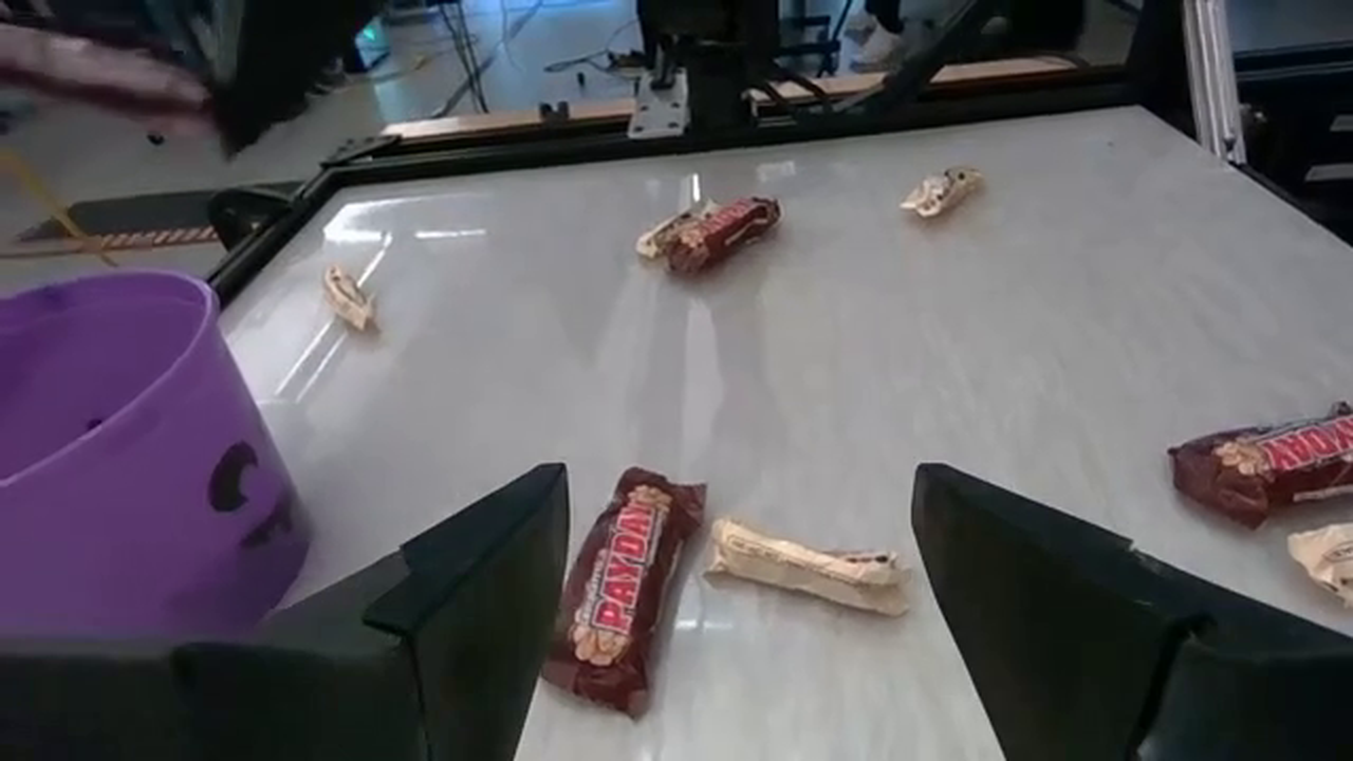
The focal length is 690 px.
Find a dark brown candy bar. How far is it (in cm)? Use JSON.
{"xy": [599, 664], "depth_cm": 23.0}
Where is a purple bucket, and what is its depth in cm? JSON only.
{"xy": [153, 527], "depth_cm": 22.5}
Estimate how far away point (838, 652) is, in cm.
24.1
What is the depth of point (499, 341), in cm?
41.2
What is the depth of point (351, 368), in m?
0.409
